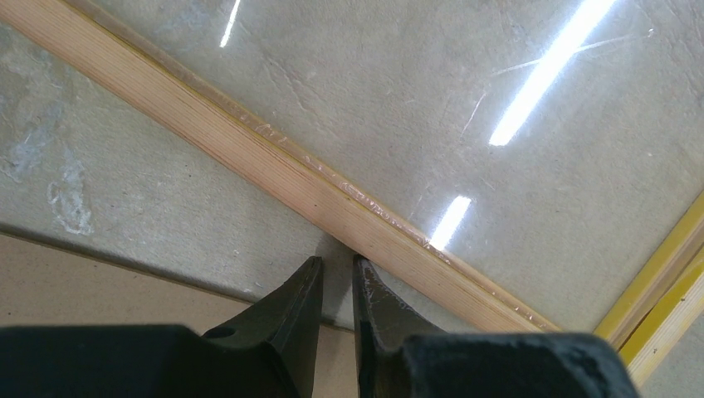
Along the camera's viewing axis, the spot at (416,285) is 0.146 m out.
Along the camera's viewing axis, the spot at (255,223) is 0.144 m out.
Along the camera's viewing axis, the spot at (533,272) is 0.169 m out.
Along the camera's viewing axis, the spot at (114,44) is 0.117 m out.
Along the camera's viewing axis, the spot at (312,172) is 0.134 m out.
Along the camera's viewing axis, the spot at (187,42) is 0.129 m out.
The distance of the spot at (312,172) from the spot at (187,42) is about 0.065 m.
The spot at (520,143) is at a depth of 0.156 m.
